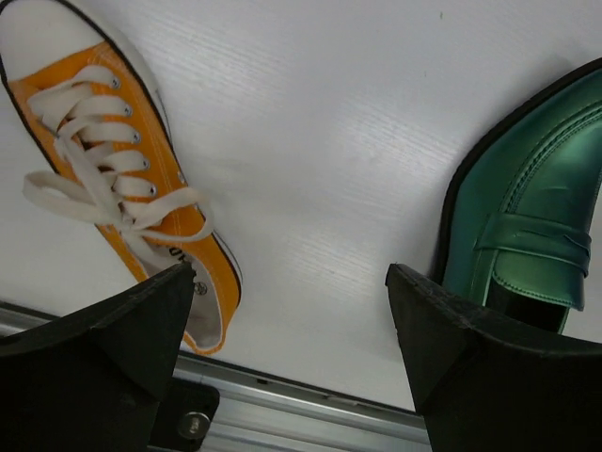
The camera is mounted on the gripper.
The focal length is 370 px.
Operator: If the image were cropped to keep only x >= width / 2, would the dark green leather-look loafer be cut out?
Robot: no
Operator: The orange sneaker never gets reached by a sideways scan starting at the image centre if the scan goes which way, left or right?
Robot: right
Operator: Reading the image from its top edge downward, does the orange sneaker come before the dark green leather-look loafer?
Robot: yes
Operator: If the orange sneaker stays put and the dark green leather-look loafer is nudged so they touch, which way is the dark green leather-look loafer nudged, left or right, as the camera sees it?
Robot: left
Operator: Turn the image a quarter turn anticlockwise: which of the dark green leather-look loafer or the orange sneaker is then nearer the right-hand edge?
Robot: the dark green leather-look loafer
